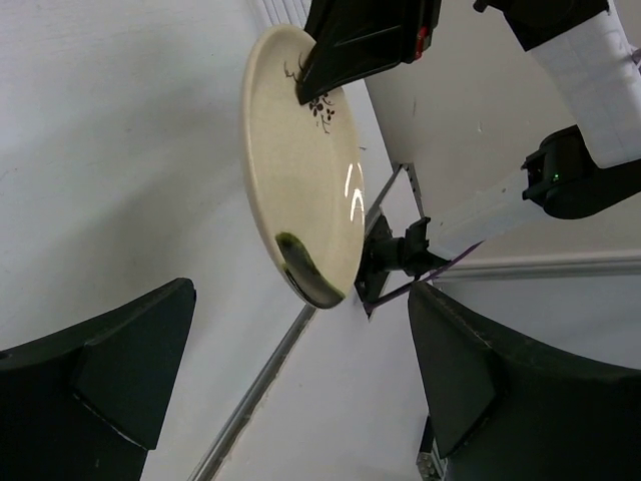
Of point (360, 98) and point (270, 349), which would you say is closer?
point (270, 349)

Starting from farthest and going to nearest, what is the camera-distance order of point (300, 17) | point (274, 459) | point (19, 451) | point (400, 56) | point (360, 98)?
point (360, 98), point (300, 17), point (274, 459), point (400, 56), point (19, 451)

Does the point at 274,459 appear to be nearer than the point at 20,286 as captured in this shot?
No

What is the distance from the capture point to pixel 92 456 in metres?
0.084

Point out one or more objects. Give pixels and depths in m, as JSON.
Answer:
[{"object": "plate", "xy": [301, 170], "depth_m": 0.231}]

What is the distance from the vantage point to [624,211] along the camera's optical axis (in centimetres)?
78.0

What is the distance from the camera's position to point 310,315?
22.70 inches

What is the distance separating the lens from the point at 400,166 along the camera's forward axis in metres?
0.970

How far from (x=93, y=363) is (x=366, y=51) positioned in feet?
0.768

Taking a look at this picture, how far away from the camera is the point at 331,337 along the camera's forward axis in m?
0.606

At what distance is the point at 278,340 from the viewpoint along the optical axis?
0.510m

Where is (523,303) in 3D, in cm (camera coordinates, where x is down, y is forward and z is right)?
(15.7, 104.0, 56.0)

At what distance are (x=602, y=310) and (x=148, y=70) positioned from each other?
3.553 feet

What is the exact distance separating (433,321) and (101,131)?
0.334 meters

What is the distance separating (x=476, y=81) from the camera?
80.6 centimetres

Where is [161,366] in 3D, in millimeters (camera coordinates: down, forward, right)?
(37, 120, -46)

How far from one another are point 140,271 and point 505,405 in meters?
0.343

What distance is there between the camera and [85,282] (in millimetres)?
315
